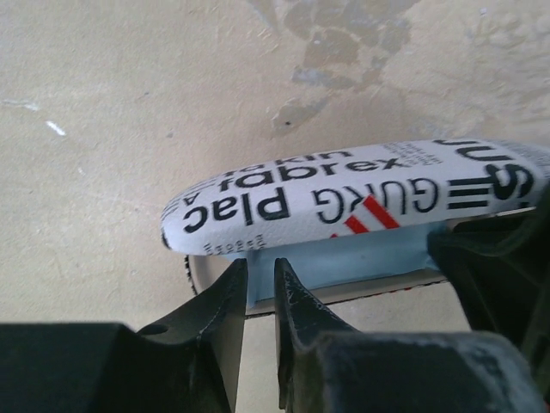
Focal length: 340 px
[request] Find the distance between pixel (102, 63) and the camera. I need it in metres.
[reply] 0.159 metres
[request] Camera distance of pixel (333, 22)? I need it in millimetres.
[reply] 172 millimetres
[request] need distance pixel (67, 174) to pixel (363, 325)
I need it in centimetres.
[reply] 17.5 centimetres
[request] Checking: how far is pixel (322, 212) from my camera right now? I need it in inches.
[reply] 3.9 inches
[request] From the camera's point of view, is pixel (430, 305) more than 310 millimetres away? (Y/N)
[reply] N
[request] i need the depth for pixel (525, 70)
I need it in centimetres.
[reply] 18.8 centimetres
